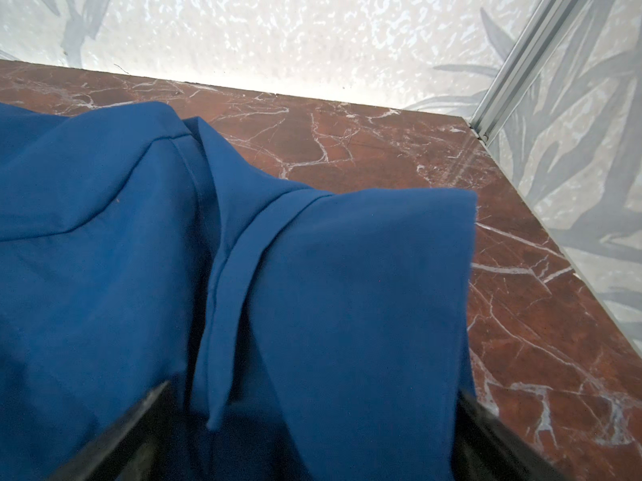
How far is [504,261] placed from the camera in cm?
25.0

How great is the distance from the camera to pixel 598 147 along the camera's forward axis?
1.051 feet

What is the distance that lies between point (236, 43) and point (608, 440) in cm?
49.1

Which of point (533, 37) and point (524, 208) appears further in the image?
point (533, 37)

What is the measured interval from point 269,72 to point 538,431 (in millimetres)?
442

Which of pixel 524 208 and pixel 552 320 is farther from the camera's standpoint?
pixel 524 208

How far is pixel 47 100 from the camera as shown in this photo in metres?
0.271

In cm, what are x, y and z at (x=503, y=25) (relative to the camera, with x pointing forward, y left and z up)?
(37.6, -23.8, 26.5)

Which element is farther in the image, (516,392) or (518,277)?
(518,277)

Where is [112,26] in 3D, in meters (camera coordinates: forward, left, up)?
(0.327, 0.265, 0.254)

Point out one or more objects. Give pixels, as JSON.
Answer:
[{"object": "folded collar", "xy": [344, 292]}]

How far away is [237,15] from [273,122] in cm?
14.2

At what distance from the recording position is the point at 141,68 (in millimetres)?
360

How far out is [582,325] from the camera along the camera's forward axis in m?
0.222

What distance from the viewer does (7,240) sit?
118 millimetres

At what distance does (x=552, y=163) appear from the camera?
1.206 feet

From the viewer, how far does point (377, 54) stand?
0.385m

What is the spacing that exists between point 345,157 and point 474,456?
0.269m
